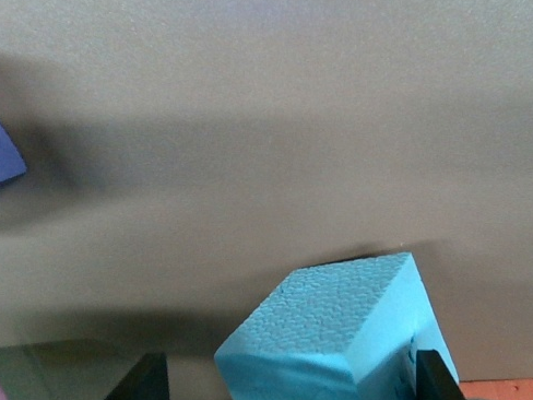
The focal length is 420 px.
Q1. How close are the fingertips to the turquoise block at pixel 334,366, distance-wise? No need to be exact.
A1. 4 cm

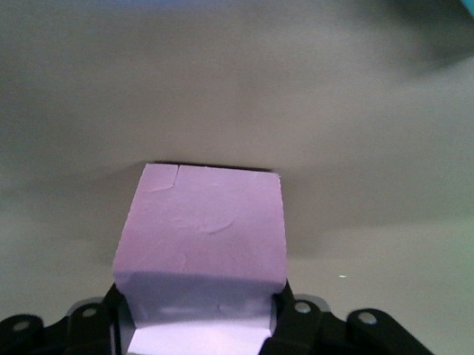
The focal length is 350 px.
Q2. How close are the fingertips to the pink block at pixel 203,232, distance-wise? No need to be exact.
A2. 5 cm

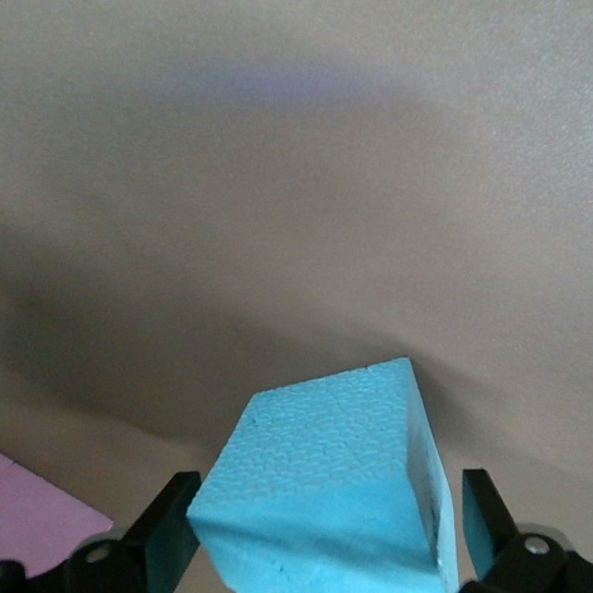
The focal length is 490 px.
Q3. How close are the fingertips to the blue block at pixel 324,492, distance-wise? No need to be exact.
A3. 6 cm

